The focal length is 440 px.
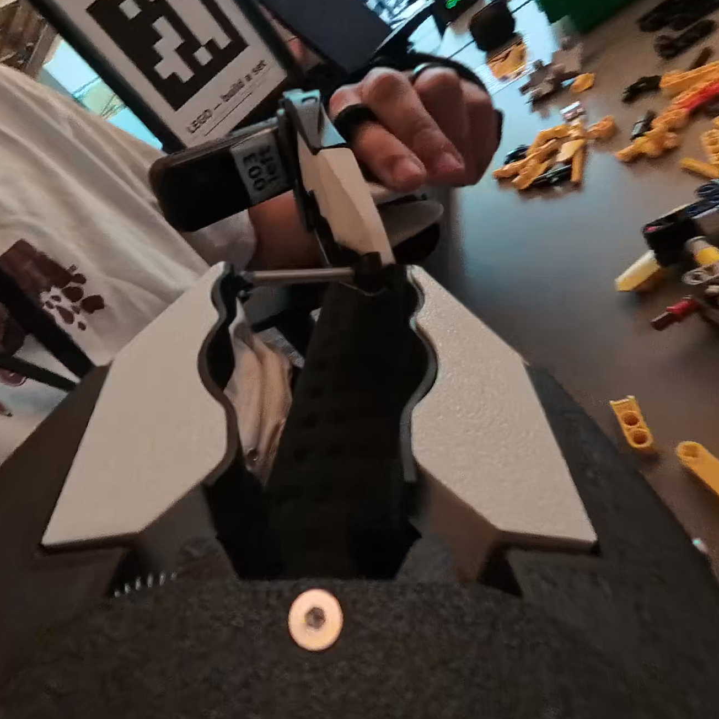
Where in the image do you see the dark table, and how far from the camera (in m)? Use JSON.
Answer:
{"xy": [539, 300], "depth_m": 0.252}

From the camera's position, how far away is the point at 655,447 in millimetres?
175

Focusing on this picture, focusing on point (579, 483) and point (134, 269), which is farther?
point (134, 269)

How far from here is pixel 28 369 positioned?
0.254 m

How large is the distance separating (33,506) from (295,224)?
42.6cm

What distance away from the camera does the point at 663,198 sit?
242mm

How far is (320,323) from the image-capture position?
0.329 metres

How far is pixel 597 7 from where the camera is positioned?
396 millimetres

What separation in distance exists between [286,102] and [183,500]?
0.211 metres

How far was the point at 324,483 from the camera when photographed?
0.231 m

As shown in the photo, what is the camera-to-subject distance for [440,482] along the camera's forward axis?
7.2 centimetres

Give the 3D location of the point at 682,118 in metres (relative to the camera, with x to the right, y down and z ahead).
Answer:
(0.183, -0.141, 0.258)

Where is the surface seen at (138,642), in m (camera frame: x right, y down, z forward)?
(-0.024, 0.030, 0.049)

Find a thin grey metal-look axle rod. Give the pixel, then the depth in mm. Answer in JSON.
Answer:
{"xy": [298, 274], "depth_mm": 145}

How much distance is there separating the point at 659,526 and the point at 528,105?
0.433 metres

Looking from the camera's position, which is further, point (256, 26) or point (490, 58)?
point (256, 26)

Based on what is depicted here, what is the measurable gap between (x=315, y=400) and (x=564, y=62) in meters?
0.364

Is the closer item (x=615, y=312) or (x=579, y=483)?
(x=579, y=483)

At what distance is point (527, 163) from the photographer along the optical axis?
0.330 meters
